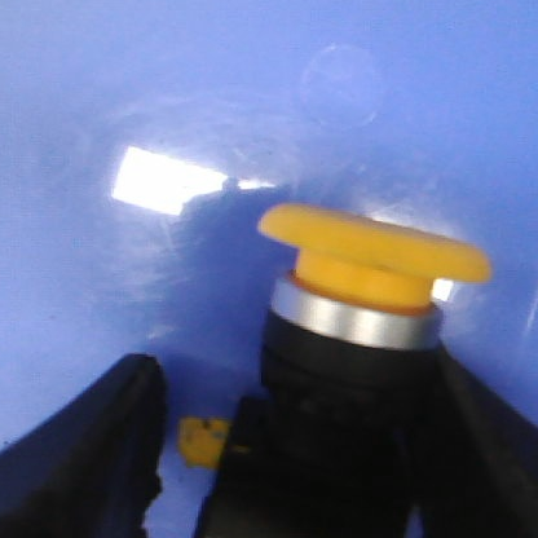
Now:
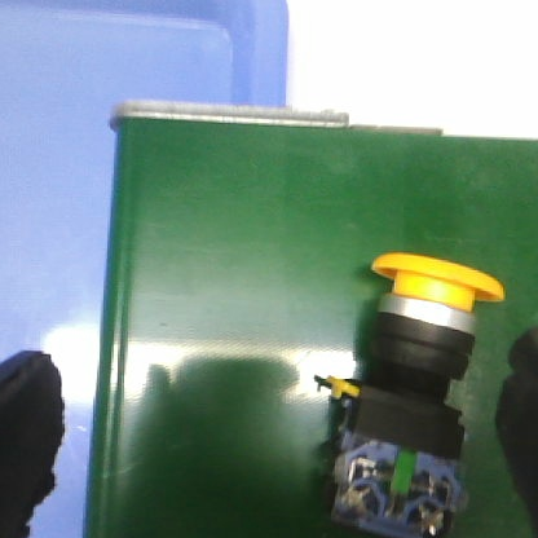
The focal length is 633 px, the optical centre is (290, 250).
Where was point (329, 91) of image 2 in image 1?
out of view
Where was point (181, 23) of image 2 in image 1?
out of view
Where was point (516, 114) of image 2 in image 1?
out of view
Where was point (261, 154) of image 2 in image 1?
out of view
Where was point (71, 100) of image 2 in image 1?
out of view
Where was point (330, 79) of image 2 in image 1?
out of view
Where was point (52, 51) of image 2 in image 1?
out of view
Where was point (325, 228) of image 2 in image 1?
out of view
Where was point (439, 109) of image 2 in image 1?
out of view
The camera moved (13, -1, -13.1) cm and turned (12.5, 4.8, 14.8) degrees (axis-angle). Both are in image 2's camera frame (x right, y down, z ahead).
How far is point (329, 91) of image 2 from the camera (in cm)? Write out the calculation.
Match in image 1: out of view, so can't triangulate
Depth ≈ 28.3 cm
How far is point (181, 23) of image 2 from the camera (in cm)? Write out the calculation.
Match in image 1: out of view, so can't triangulate
Depth ≈ 28.5 cm
